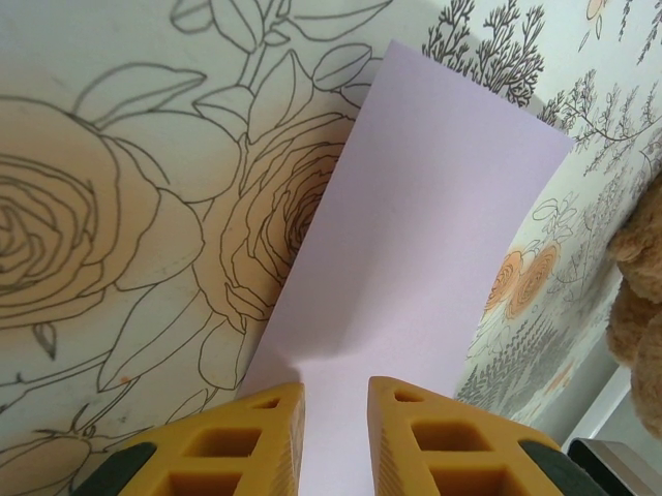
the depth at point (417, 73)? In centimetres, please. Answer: Its depth is about 6.7cm.
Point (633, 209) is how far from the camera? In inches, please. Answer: The depth is 10.0in.
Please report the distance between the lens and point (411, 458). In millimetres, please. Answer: It's roughly 60mm from the lens.
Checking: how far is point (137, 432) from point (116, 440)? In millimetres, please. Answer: About 3mm apart.
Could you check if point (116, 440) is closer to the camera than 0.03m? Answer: no
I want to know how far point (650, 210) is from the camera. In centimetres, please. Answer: Point (650, 210) sits about 24.3cm away.
